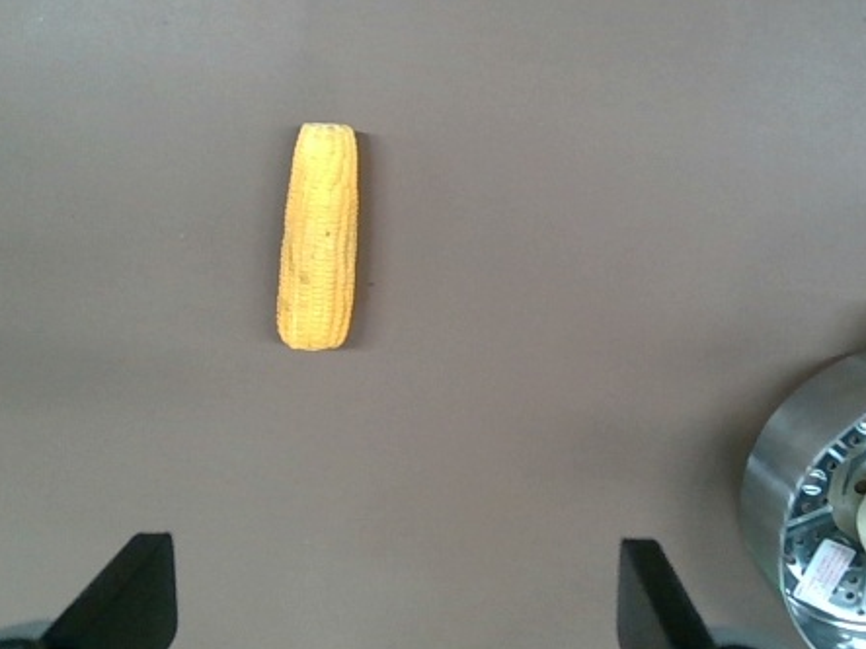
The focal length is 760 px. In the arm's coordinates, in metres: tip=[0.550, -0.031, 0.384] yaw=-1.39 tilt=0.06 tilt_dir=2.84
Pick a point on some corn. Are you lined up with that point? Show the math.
Corn: at (320, 264)
Spot straight below the gripper: (448, 273)
Error right in the image ~ -0.082 m
Error up in the image ~ 0.014 m
Image right, in the arm's axes = (cos(yaw), sin(yaw)) = (cos(-1.39), sin(-1.39)) = (0.180, -0.984)
Image up, in the arm's axes = (-sin(yaw), cos(yaw)) = (0.984, 0.180)
Move = error right * image right + error up * image up = -0.082 * (0.180, -0.984) + 0.014 * (0.984, 0.180) = (-0.001, 0.083) m
Target = tip + move = (0.550, -0.031) + (-0.001, 0.083) = (0.549, 0.052) m
Distance to move = sqrt((-0.001)**2 + 0.083**2) = 0.083 m
Lined up (within 0.02 m)? 0.083 >= 0.02, so no
